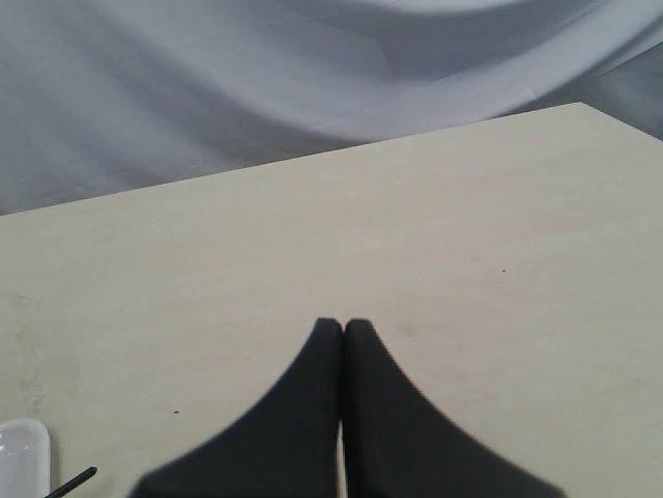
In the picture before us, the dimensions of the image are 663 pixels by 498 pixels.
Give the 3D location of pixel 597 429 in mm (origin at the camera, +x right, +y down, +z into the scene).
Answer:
(157, 118, 303)

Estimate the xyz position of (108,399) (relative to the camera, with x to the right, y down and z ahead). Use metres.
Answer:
(-0.159, 0.123, 0.369)

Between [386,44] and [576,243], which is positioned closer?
[576,243]

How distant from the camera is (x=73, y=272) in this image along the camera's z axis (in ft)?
1.699

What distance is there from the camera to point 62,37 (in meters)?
0.978

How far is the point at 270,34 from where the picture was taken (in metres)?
1.057

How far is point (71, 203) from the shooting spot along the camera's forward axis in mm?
655

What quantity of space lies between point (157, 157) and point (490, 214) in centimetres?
83.9

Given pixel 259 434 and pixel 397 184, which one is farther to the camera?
pixel 397 184

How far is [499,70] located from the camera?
1217mm

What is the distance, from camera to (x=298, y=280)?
461 mm

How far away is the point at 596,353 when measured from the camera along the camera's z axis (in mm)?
351

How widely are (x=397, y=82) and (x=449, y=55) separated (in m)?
0.131

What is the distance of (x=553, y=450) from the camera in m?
0.296

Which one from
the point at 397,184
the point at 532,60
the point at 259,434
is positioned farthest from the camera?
the point at 532,60

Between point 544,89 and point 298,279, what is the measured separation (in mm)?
1062

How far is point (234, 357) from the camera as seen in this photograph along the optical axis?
1.280ft

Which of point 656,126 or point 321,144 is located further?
point 656,126

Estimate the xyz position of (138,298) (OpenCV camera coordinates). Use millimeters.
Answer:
(-175, 64, 467)

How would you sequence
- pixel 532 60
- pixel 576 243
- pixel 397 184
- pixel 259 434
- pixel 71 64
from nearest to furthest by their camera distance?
pixel 259 434 → pixel 576 243 → pixel 397 184 → pixel 71 64 → pixel 532 60

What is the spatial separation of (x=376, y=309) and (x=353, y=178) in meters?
0.236

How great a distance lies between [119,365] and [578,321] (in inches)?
13.68

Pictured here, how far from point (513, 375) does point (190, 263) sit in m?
0.314
